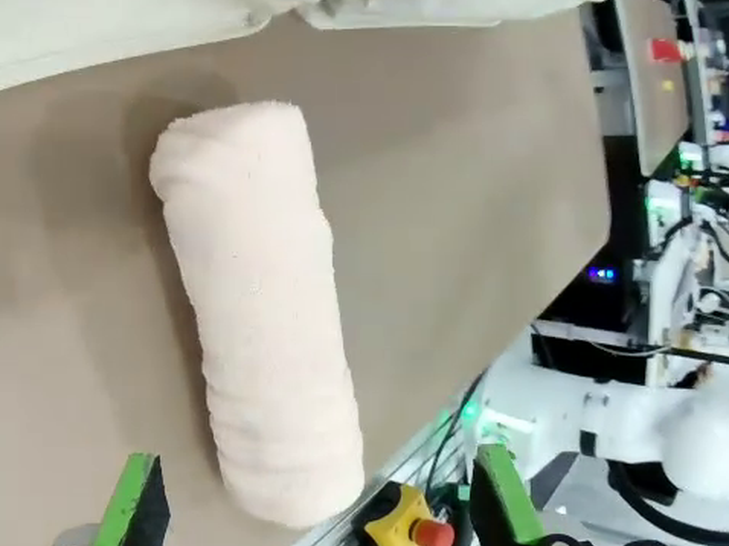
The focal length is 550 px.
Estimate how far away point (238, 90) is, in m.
0.289
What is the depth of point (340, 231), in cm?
35.5
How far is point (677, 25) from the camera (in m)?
2.847
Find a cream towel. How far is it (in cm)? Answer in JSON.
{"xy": [267, 317], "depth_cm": 24.0}
